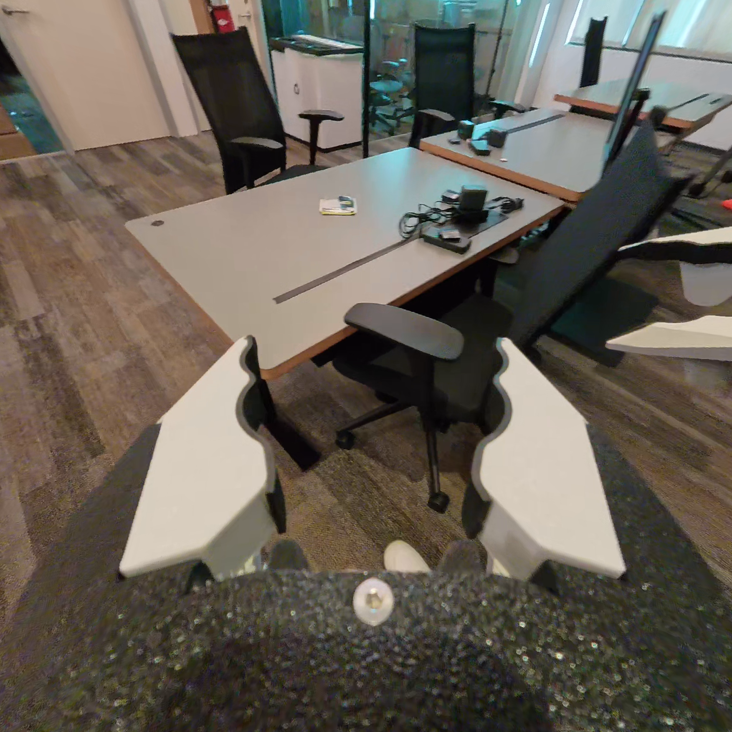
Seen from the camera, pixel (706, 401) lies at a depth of 1.42 meters.
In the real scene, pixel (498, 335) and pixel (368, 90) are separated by 2.50 meters, point to point.
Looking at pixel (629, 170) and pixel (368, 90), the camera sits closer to pixel (629, 170).
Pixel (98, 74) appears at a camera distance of 3.10 meters.
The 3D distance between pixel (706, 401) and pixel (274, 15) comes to 5.10 meters.
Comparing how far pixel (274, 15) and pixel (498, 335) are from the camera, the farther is pixel (274, 15).
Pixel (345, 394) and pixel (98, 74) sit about 3.91 meters from each other.
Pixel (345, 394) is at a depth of 1.42 meters.
